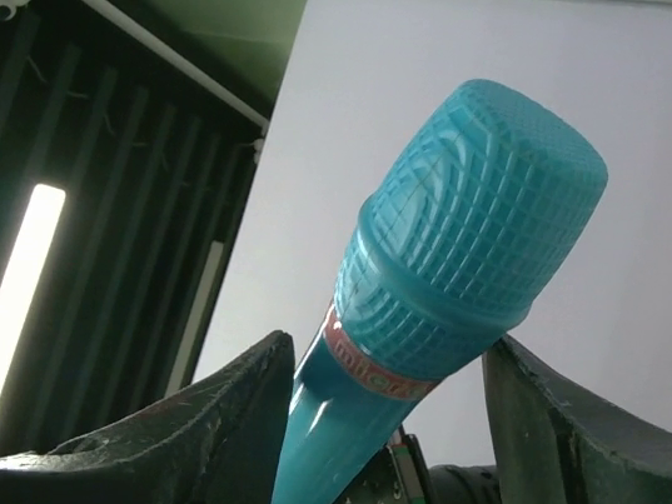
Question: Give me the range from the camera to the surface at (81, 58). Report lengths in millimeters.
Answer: Depth: 1823 mm.

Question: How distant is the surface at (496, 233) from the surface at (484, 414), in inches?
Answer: Around 28.8 in, point to point.

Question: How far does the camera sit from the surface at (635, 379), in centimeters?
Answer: 68.7 cm.

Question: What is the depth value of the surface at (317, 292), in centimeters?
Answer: 91.1 cm from the camera.

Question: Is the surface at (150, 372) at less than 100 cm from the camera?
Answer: Nope.

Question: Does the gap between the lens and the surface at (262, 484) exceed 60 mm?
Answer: Yep.

